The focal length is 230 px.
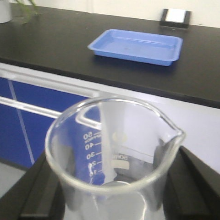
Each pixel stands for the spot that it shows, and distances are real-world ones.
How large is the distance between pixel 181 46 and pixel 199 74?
9.43 inches

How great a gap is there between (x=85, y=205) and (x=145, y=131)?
4.9cm

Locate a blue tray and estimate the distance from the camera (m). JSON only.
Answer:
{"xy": [137, 47], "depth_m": 0.918}

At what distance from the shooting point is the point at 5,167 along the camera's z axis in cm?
137.5

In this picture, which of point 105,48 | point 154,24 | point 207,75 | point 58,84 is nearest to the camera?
point 207,75

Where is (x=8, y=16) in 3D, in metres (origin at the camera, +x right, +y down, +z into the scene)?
(-0.518, -0.480, 1.162)

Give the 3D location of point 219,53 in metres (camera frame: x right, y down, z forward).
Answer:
(0.431, -0.224, 0.884)

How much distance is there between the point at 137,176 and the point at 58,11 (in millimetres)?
1422

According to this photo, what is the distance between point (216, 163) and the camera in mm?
1209

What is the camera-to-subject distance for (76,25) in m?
1.13

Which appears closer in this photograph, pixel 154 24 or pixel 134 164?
pixel 134 164

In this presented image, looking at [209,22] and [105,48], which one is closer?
[105,48]

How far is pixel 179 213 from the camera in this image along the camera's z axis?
8.0 cm

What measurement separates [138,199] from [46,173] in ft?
0.13

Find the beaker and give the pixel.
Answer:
[114,146]

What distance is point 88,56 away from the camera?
839 mm

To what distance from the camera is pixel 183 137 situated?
110mm

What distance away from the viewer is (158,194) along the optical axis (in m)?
0.10

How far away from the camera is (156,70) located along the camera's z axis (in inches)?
29.93
